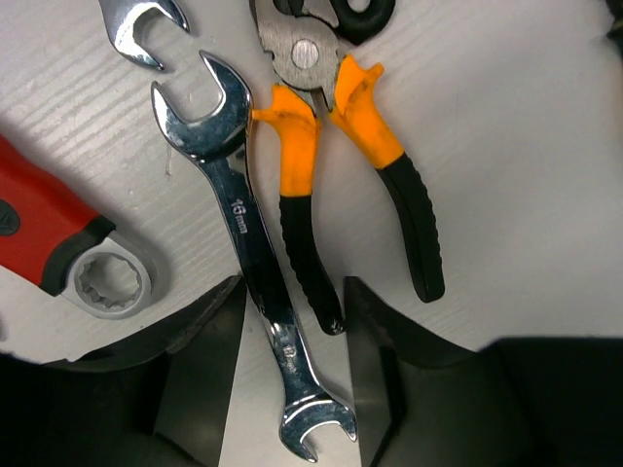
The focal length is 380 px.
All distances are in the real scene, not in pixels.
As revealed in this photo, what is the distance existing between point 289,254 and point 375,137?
2.02 inches

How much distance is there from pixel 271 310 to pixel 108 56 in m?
0.104

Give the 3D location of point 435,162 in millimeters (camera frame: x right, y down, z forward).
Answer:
(47, -28, 140)

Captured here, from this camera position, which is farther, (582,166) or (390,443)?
(582,166)

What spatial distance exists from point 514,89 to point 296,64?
79 millimetres

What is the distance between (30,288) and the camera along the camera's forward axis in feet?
0.465

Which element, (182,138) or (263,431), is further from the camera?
(263,431)

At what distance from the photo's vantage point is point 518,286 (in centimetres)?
15.9

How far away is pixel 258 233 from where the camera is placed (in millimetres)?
140

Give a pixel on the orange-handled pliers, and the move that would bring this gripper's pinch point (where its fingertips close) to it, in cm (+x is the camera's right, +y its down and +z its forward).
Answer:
(299, 156), offset (0.3, -4.4, -2.5)

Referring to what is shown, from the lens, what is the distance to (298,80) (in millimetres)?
120

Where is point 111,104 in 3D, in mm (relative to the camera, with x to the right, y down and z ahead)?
(-65, -45, 125)

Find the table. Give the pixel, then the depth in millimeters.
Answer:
[526,146], 141 millimeters

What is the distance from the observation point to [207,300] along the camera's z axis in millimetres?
112

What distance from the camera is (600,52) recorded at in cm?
13.3

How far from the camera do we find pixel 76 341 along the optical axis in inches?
5.89

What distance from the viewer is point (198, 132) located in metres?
0.128

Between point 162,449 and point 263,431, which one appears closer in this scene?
point 162,449

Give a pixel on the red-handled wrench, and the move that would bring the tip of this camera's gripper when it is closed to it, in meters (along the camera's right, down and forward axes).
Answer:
[49,243], offset (-0.080, -0.016, -0.025)

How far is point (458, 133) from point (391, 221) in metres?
0.040
